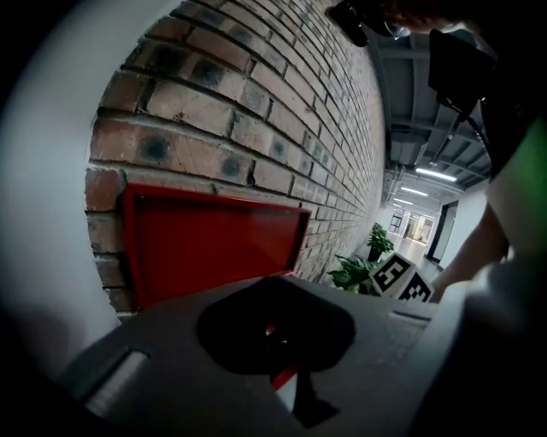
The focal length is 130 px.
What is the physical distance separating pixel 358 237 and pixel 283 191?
207.4cm

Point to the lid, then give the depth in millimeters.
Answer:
(214, 242), 197 millimeters

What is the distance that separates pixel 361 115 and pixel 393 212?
6328 millimetres

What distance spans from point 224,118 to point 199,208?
139mm

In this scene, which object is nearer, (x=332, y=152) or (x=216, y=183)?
(x=216, y=183)

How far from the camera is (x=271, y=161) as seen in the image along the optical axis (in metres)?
0.244

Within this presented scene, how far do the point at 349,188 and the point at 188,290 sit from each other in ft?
2.727

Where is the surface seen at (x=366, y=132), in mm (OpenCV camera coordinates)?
(652, -585, 694)

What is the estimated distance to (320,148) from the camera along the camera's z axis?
0.347 m

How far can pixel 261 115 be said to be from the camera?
19.3 centimetres

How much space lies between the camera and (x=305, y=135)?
0.286m

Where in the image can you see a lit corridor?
(418, 223)

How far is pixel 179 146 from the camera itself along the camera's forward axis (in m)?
0.133

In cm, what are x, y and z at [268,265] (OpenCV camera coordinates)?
(-1.0, 12.3, 30.4)

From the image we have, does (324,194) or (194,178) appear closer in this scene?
(194,178)

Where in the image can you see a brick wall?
(255, 93)

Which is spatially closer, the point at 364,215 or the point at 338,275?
the point at 338,275

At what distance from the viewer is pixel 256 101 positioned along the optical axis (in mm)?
177

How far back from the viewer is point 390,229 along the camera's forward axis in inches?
186.43

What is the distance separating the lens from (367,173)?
3.241ft
